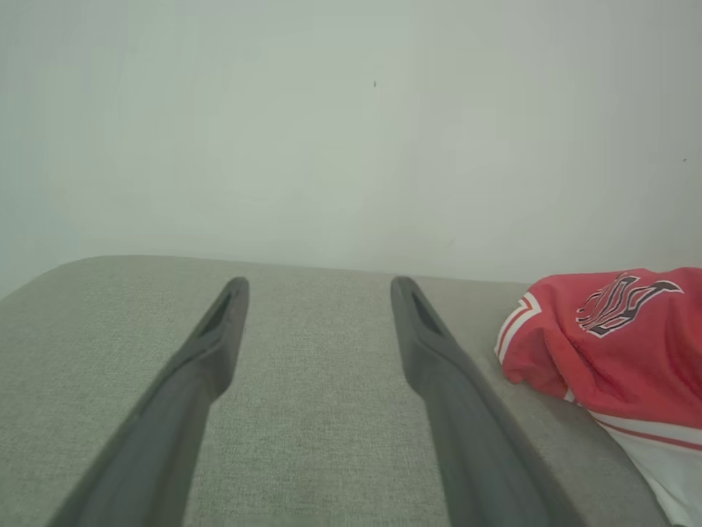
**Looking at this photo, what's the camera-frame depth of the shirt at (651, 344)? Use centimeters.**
The depth is 25.0cm.

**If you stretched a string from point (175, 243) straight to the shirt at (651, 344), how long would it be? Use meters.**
Best guess: 0.650m.

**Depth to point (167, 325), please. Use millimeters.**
Close to 322mm.

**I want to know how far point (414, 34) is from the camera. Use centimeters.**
Looks like 55.5cm.

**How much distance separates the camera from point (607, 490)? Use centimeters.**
Close to 23.5cm.

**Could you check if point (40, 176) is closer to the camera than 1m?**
yes

